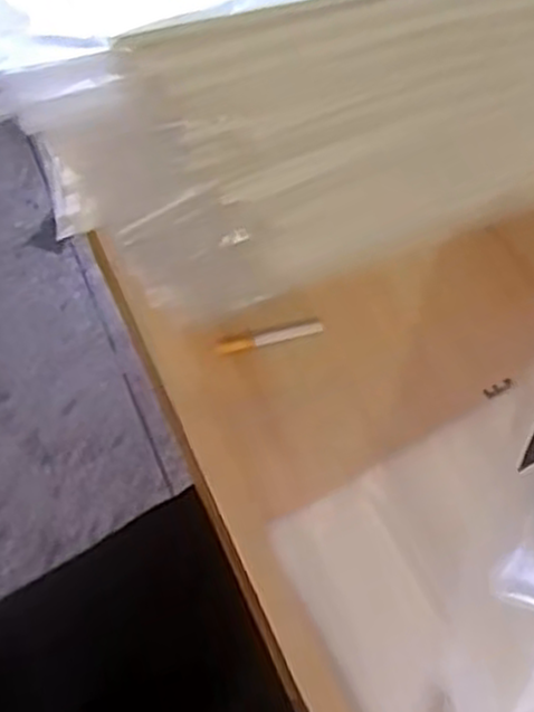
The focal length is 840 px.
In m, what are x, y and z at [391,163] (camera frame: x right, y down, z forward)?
(0.087, -0.135, 0.571)

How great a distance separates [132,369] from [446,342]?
35.88 inches

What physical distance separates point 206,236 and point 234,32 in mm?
147

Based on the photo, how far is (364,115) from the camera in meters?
0.520

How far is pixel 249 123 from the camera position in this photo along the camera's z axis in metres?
0.485

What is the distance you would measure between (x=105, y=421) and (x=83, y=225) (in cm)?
96.5

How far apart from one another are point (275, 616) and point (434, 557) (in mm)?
110

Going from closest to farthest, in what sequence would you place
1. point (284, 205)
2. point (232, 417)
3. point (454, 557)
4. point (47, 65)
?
point (47, 65) < point (454, 557) < point (284, 205) < point (232, 417)

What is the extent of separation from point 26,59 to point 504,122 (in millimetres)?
335

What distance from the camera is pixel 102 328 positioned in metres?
1.526

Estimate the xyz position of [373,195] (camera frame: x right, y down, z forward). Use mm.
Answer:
(76, -115, 588)

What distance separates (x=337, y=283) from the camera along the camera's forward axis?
64.9cm

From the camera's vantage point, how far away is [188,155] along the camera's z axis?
494 mm

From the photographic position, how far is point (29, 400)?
1.486 metres

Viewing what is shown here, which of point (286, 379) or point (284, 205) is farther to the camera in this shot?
point (286, 379)

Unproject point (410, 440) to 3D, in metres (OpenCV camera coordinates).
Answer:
(0.107, 0.060, 0.631)

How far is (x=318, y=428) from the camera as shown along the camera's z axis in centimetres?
63.0

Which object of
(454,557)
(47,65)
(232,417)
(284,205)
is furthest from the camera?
(232,417)

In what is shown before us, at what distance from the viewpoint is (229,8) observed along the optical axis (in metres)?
0.453

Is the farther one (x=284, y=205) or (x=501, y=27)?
(x=284, y=205)

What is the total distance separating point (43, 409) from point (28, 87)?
3.541ft

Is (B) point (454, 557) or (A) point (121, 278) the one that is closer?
(B) point (454, 557)

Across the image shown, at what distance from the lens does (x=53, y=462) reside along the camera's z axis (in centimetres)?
144.0
